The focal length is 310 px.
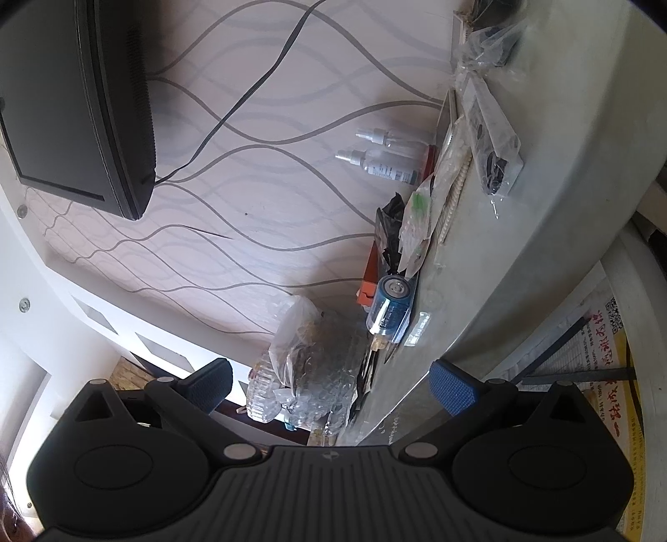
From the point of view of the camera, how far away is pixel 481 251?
13.2 cm

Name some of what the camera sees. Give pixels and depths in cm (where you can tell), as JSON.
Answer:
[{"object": "packaged cable", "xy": [493, 138]}, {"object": "grey countertop", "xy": [520, 201], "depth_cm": 9.5}, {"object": "blue battery", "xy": [390, 307], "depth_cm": 28.6}, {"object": "dark monitor", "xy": [79, 96]}]

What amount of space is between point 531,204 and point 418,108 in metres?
0.396

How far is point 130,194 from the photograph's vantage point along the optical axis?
1.548 ft

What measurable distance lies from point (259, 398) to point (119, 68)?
0.875m

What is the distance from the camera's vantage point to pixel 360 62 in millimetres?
364

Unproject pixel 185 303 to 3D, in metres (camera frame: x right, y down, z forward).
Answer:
(-0.553, 0.061, 1.098)

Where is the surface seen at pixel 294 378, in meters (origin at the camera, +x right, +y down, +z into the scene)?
(-0.077, 0.194, 0.642)

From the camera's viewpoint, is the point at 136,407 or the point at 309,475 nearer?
the point at 309,475

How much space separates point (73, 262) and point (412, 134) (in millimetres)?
1698

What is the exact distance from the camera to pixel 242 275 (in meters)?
0.847

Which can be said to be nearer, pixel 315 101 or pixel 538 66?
pixel 538 66

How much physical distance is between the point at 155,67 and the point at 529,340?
680 mm

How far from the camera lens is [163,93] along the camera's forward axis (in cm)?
45.9

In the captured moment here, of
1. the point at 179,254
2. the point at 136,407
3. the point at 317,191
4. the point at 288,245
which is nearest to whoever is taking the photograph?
the point at 136,407

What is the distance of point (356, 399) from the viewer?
43.7 centimetres

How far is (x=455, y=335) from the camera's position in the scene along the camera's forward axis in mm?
135

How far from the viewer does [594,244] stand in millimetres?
75
